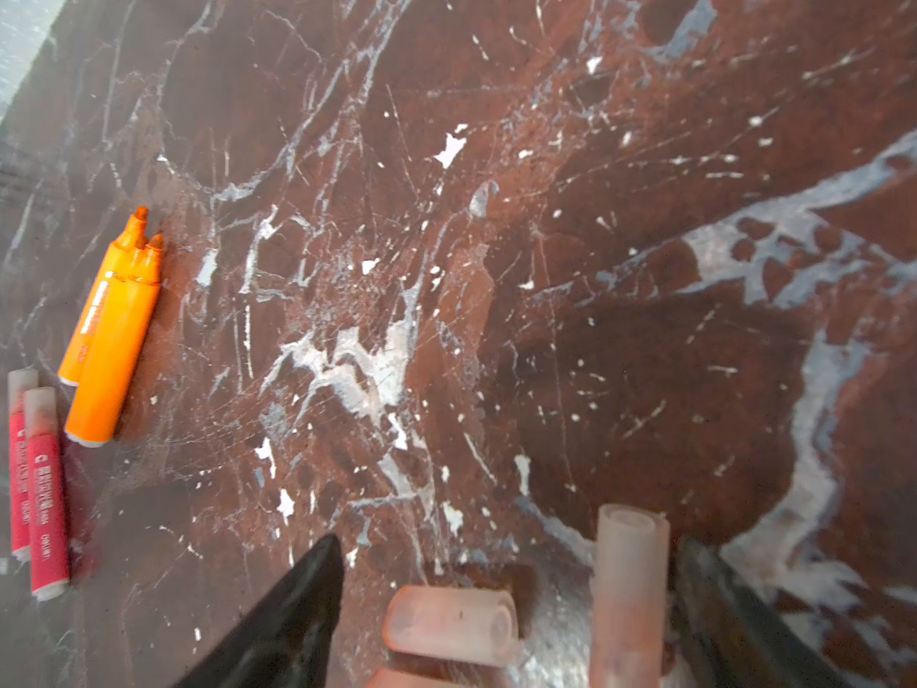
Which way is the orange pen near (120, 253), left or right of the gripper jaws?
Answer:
left
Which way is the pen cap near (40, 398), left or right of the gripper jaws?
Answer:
left
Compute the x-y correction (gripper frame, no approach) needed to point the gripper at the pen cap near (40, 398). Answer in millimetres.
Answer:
left: 330 mm / down: 103 mm
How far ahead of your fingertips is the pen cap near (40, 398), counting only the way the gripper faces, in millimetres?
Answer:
189 mm
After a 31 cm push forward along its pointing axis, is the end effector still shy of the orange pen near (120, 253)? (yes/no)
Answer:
no
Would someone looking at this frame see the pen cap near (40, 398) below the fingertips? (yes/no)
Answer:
no
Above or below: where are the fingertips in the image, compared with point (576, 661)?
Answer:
above
